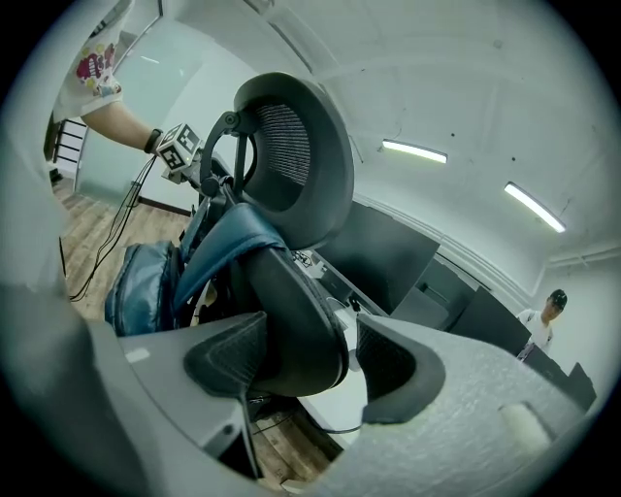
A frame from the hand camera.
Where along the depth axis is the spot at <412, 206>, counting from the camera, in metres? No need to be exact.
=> 2.5 metres
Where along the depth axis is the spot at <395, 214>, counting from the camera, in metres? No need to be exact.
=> 2.7 metres
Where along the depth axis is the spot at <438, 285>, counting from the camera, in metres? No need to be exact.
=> 0.6 metres
